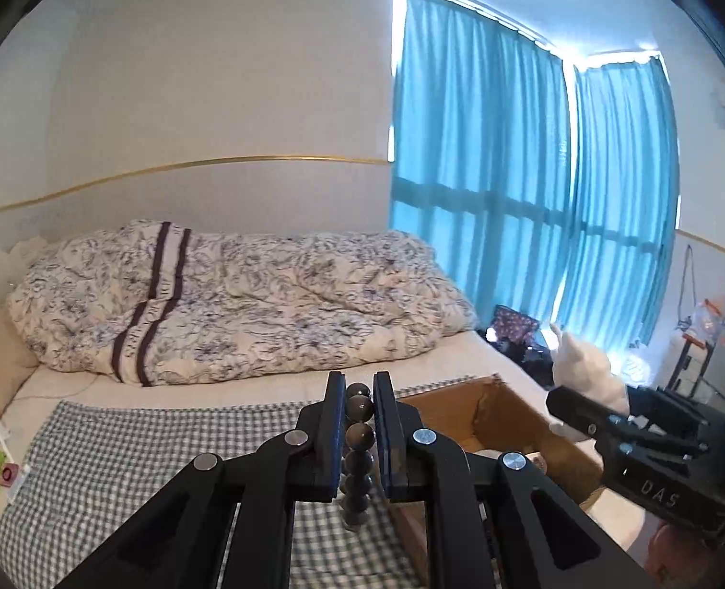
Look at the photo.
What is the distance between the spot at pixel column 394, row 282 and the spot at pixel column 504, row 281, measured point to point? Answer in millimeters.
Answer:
About 1430 mm, straight-line.
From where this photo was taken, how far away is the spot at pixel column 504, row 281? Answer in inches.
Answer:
Approximately 78.8 in.
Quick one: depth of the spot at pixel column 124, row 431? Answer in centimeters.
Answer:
I'd estimate 42.2 cm.
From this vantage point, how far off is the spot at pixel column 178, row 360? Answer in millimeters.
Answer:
613 mm, roughly.
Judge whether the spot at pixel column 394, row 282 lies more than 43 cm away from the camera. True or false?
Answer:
True
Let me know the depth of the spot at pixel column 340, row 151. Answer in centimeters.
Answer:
131.6 cm, roughly.
